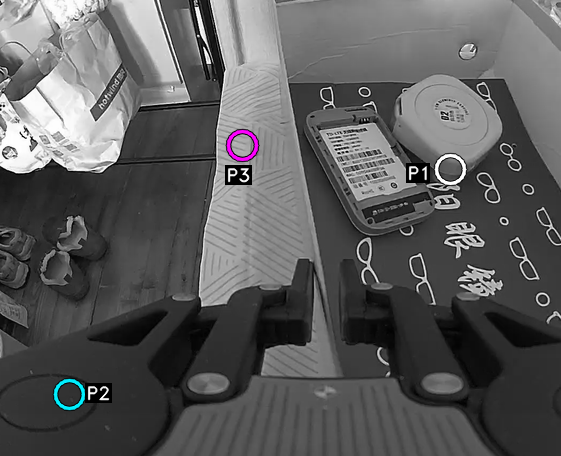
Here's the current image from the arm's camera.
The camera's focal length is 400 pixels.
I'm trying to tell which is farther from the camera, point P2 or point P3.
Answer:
point P3
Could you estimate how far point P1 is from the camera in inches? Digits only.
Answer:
9.7
